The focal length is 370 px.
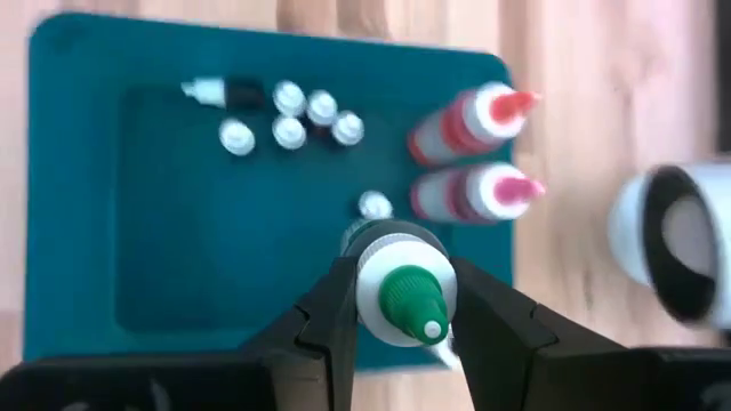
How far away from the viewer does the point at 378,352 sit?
217mm

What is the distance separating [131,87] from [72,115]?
55 mm

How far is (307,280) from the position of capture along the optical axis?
0.268 meters

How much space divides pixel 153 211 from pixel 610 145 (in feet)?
1.220

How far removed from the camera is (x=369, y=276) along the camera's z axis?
0.319ft

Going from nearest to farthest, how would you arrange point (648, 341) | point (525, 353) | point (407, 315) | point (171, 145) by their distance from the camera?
1. point (525, 353)
2. point (407, 315)
3. point (171, 145)
4. point (648, 341)

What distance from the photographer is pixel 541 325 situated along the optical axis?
0.216 feet

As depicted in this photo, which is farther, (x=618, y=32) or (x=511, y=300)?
(x=618, y=32)

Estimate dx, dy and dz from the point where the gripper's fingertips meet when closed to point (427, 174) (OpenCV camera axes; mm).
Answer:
(36, -44, 177)

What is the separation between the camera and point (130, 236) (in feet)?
0.793

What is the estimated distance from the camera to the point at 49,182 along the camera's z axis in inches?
7.09

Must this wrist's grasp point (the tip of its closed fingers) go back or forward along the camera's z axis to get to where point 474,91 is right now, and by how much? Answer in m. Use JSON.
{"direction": "forward", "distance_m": 0.090}

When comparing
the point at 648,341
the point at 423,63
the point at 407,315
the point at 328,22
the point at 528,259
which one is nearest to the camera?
the point at 407,315

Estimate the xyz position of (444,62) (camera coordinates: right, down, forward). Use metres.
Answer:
(0.048, -0.089, 0.227)

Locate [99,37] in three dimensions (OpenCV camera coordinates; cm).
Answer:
(-13.9, -8.9, 19.1)

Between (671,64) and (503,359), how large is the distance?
0.412m

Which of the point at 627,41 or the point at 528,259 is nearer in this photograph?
the point at 528,259

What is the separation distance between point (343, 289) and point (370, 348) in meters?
0.150

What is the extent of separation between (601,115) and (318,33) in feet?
0.832

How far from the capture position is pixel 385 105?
0.280m

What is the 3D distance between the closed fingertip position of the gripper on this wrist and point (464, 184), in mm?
109

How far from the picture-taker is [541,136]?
31.2cm

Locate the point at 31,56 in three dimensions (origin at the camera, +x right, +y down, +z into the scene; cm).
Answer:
(-15.6, -7.0, 17.1)

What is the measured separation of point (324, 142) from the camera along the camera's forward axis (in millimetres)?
271

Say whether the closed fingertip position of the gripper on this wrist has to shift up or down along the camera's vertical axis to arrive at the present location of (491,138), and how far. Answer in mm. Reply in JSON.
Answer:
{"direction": "up", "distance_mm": 55}

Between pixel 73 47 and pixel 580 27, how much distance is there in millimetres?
373

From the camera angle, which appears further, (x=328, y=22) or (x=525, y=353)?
(x=328, y=22)
